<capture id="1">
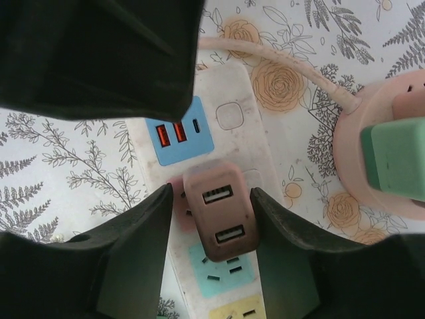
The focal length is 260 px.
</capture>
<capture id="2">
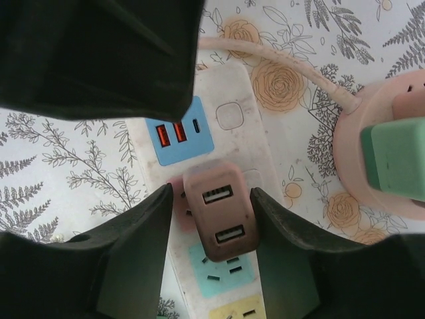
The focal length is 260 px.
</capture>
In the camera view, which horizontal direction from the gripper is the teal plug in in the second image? right
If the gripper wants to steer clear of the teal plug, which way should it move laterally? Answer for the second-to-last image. left
